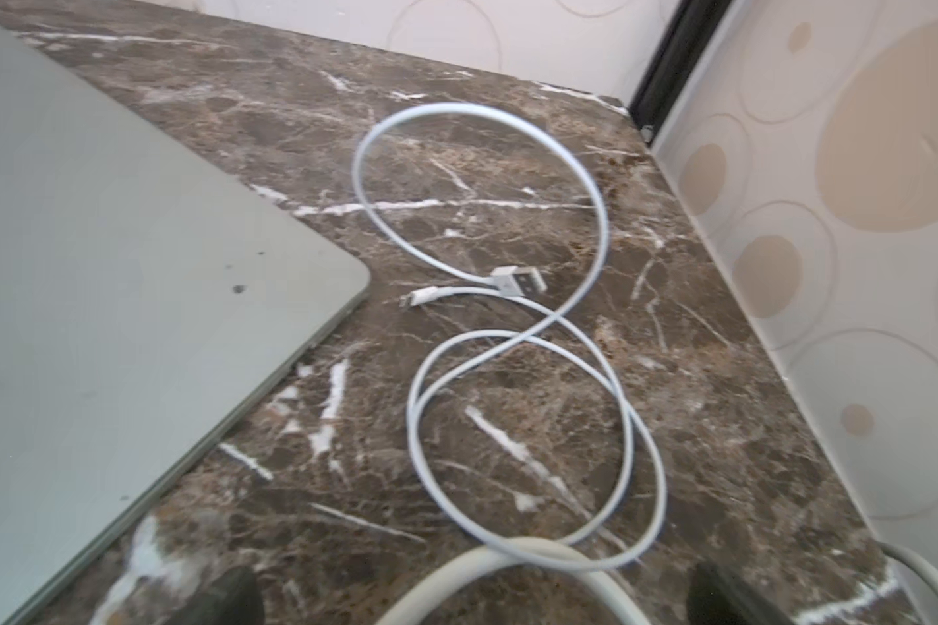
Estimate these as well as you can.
Which way should I jog the tool to line it up with the grey laptop at 83,298, left or right? Left
How far is the grey laptop at 83,298 from me, looking through this camera? Answer in mm. 159mm
